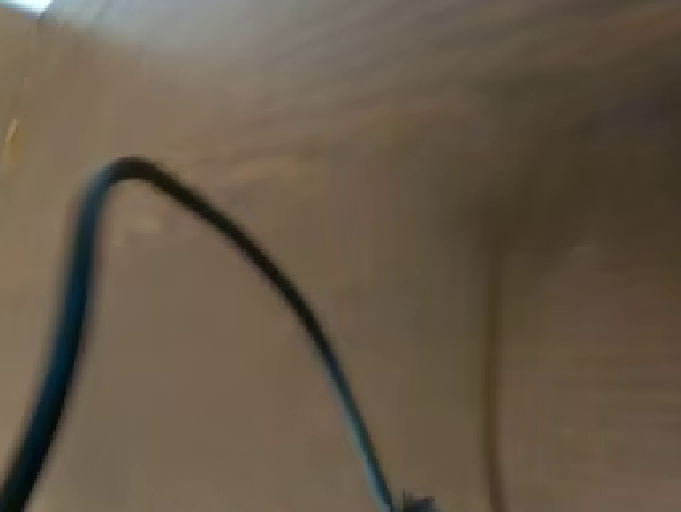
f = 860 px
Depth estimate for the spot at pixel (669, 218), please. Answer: 223 millimeters
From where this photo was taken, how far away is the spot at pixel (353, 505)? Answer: 288 millimeters
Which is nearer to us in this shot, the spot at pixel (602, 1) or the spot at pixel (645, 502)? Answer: the spot at pixel (645, 502)
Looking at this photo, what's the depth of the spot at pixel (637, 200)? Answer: 232 millimeters
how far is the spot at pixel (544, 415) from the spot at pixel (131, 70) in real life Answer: 463 millimeters
